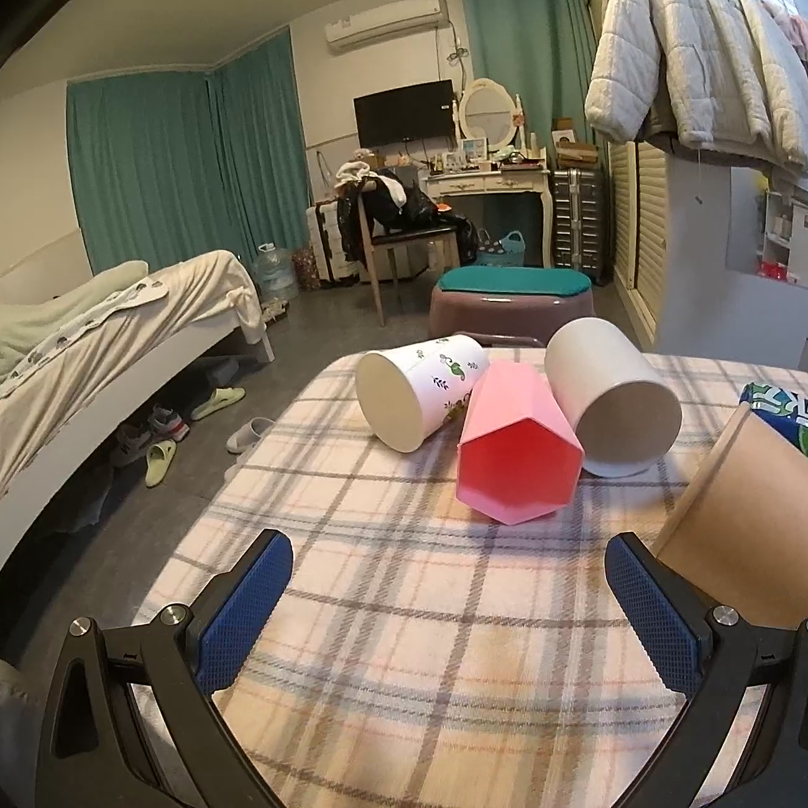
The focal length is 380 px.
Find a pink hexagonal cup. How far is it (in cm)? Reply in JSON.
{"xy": [518, 447], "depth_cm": 17.8}
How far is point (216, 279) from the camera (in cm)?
124.6
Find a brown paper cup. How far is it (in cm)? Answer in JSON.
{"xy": [760, 531], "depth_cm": 10.3}
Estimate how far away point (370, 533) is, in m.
0.209
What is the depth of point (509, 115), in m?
1.811
